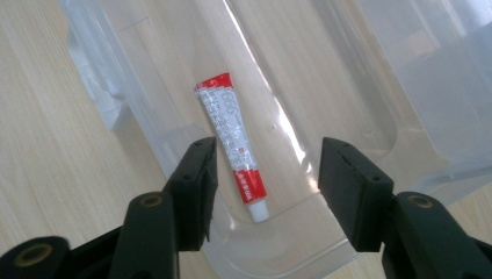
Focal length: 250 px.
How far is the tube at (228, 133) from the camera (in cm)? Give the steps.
Real size ≈ 12.9 cm
Endpoints: (210, 79), (258, 221)
Apparent size = √((258 - 210)² + (221 - 79)²) = 150 px
Distance from the camera = focal length · real size / apparent size = 250 · 12.9 / 150 = 21.5 cm
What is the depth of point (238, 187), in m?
0.226
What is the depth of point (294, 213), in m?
0.228
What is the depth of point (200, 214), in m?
0.075
